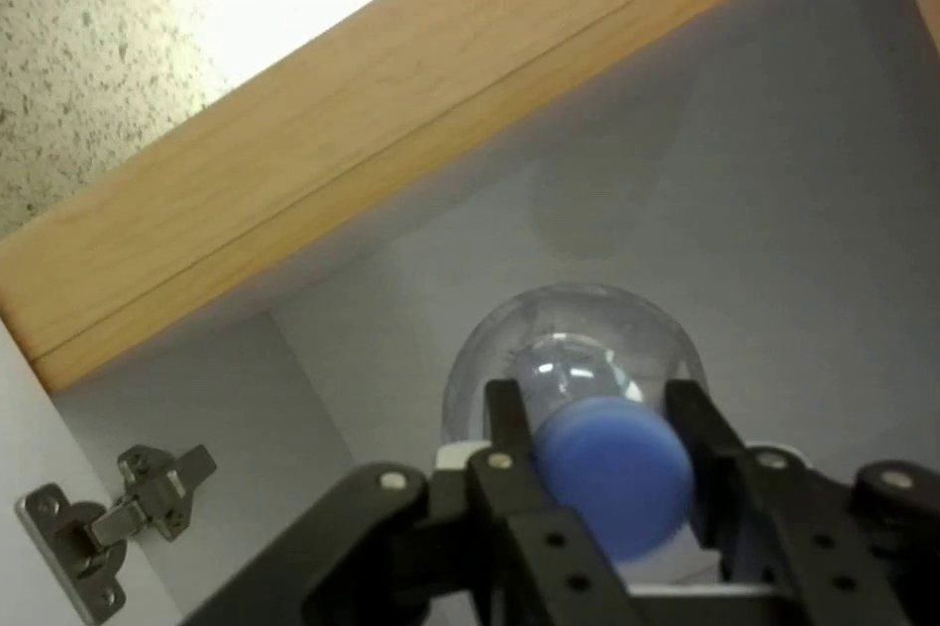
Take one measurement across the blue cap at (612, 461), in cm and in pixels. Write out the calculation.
True span ≈ 3.2 cm
Edges: (564, 408), (676, 533)
Span in pixels = √((676 - 564)² + (533 - 408)²) = 168 px
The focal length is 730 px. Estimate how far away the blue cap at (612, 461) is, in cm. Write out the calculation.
Distance from the camera = focal length × true span / span in pixels = 730 × 3.2 / 168 = 13.9 cm
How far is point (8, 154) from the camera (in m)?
0.606
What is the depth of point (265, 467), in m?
0.484
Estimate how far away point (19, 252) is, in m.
0.319
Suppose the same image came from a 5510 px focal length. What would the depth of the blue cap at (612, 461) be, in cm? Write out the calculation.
Distance from the camera = focal length × true span / span in pixels = 5510 × 3.2 / 168 = 105.0 cm
